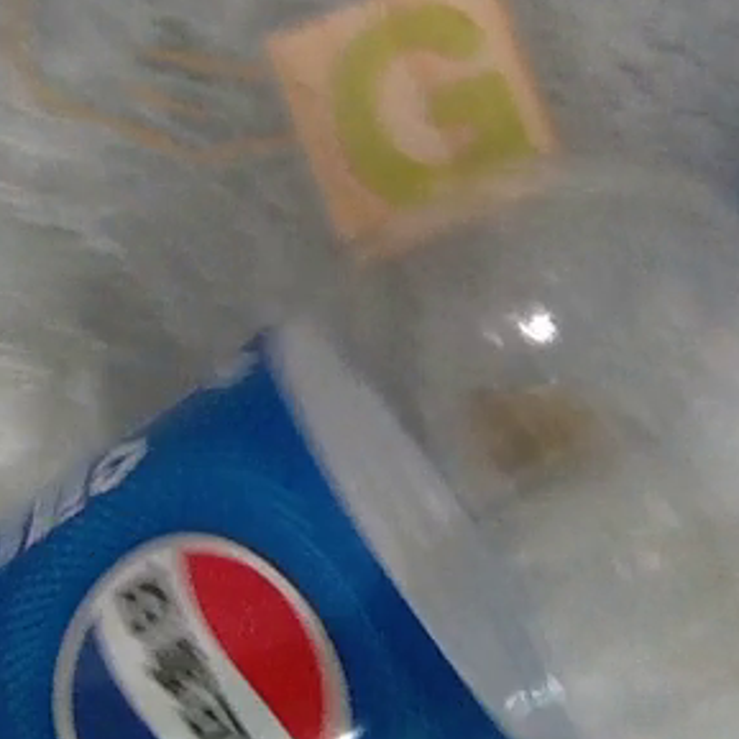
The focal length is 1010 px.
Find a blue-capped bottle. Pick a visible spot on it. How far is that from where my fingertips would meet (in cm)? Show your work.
Where the fingertips would meet: pixel (325, 690), depth ≈ 9.3 cm
Blue-capped bottle: pixel (540, 497), depth ≈ 14.0 cm
Ahead = object depth − fingertip depth = 14.0 − 9.3 = 4.7 cm
Right of the fingertips ≈ 3.1 cm
Down from the fingertips ≈ -0.9 cm
Straight-line distance = √(ahead² + right² + down²) = √(4.7² + 3.1² + (-0.9)²) = 5.7 cm
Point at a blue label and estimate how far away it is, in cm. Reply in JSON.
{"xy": [228, 722], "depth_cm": 9.6}
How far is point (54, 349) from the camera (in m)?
0.148
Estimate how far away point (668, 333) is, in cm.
13.7
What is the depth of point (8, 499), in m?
0.151
